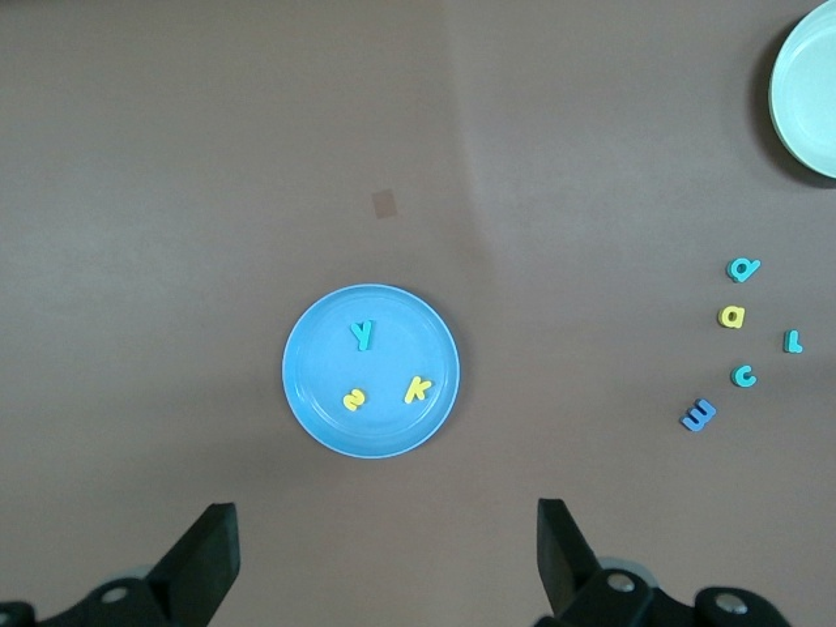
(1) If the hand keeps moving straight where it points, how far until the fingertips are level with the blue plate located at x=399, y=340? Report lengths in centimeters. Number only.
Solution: 42
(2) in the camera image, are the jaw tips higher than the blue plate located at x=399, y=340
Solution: no
